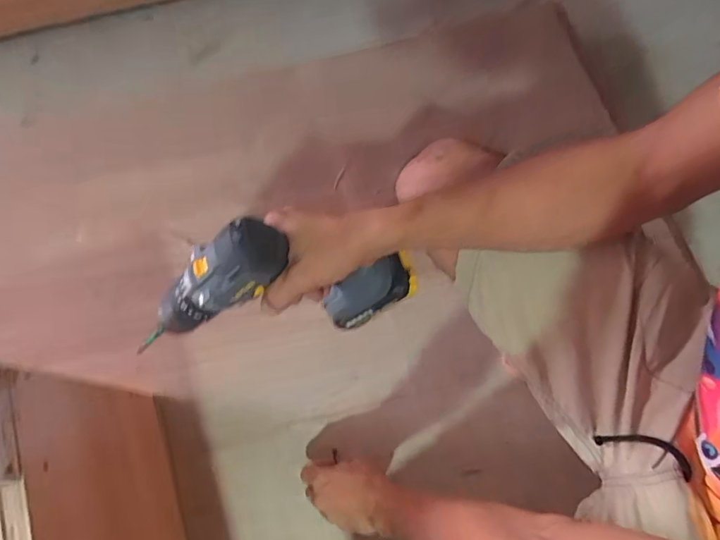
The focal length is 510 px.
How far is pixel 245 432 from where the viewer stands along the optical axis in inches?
28.98

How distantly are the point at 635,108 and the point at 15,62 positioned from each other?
1367 millimetres

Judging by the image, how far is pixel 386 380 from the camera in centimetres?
75.7

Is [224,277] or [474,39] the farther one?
[474,39]

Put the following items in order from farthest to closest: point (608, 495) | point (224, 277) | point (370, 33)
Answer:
point (370, 33)
point (608, 495)
point (224, 277)

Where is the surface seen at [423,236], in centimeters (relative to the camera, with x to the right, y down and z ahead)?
(5.6, -2.9, 45.0)

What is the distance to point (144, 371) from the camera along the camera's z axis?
31.66 inches

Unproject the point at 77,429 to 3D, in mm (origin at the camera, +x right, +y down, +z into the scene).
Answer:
(-326, 184, 590)

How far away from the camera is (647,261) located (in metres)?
0.470

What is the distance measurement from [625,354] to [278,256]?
0.332 metres

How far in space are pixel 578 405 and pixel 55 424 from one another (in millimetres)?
559

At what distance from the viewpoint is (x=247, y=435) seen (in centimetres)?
73.5

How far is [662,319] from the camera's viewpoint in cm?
46.5

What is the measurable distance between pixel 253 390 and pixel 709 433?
561mm

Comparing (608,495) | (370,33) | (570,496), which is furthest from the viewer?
(370,33)

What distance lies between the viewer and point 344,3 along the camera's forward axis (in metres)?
1.287

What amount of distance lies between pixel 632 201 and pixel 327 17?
3.548 feet

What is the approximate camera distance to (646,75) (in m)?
1.094

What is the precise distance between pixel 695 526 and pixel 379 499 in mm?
292

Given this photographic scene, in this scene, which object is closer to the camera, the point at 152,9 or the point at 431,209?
the point at 431,209

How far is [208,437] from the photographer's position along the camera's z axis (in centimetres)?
75.3

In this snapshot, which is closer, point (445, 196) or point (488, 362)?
point (445, 196)

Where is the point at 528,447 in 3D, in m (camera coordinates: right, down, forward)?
(0.246, 0.259, 0.748)
